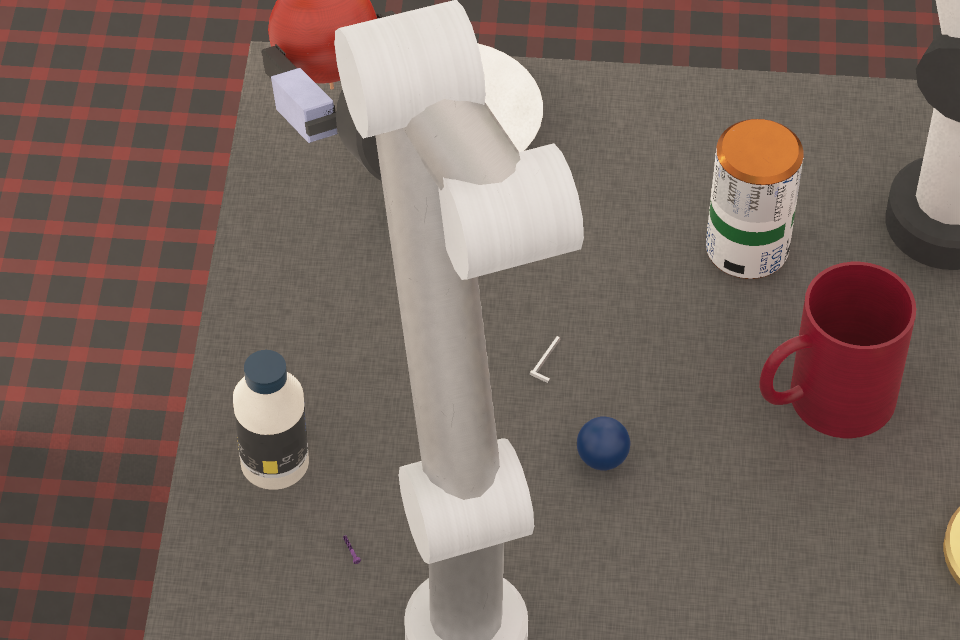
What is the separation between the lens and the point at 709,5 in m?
3.10

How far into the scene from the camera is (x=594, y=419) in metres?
1.94

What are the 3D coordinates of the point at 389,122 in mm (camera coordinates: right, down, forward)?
(-52, -114, 1518)

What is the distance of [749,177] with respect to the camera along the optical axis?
6.478ft

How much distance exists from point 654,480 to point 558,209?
466 mm

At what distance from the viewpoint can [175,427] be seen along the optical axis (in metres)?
2.73

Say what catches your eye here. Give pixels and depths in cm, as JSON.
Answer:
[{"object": "bottle", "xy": [270, 422], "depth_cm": 188.1}, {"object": "hex key", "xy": [543, 360], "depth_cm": 201.6}]

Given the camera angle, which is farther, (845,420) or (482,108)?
(845,420)

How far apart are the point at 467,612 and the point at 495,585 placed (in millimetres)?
28

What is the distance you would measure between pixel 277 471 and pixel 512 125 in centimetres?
39.4

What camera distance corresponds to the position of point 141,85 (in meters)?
3.02

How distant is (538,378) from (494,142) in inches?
19.67

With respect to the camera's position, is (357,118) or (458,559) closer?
(357,118)

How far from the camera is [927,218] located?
206.2 centimetres

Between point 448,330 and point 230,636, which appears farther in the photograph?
point 230,636

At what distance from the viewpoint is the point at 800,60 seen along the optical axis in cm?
304.8

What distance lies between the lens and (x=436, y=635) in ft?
6.00

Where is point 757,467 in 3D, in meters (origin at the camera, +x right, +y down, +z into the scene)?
(0.207, 0.110, 1.960)
